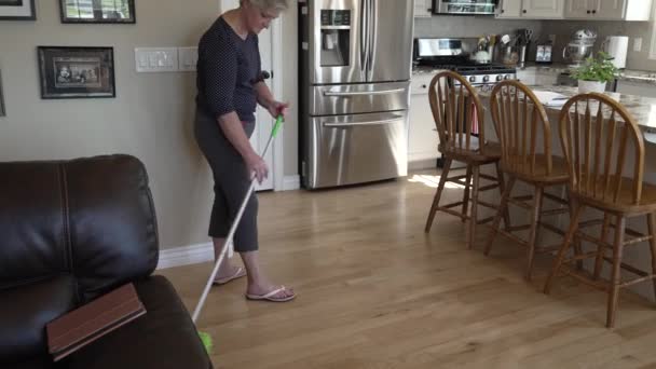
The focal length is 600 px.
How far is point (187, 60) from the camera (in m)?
2.90
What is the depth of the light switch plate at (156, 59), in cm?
284.4
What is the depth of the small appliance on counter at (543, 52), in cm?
580.9
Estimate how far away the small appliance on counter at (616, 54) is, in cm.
523.4
